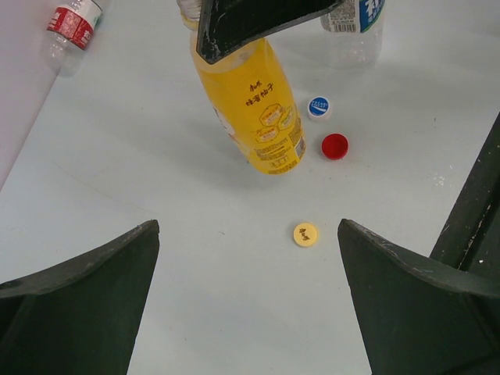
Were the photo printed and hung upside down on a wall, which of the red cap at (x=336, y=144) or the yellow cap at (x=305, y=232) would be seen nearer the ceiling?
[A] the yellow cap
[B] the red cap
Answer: [A]
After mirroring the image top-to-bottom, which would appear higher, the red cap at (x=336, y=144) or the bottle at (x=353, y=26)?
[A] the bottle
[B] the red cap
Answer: [B]
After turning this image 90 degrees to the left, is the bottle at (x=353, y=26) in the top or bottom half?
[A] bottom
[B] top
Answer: [B]
